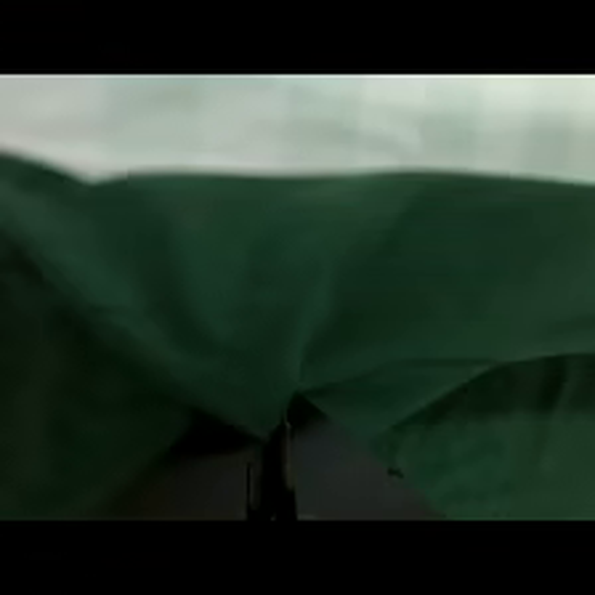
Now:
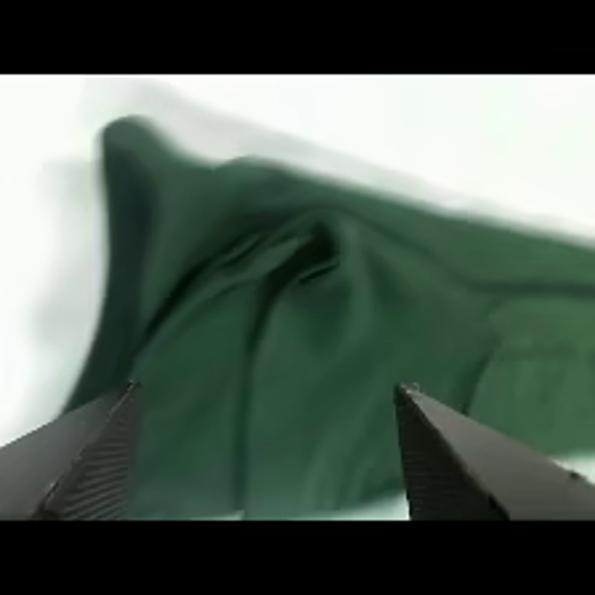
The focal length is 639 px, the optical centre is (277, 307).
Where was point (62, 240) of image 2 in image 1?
out of view
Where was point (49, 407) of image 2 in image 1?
out of view
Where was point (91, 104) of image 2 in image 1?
out of view
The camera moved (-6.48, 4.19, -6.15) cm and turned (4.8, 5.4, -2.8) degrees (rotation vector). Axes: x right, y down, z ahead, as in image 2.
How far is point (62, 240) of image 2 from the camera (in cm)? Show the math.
In image 1: out of view, so can't triangulate
Depth by eye: about 26.2 cm
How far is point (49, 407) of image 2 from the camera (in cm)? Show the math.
In image 1: out of view, so can't triangulate
Depth by eye: about 27.0 cm
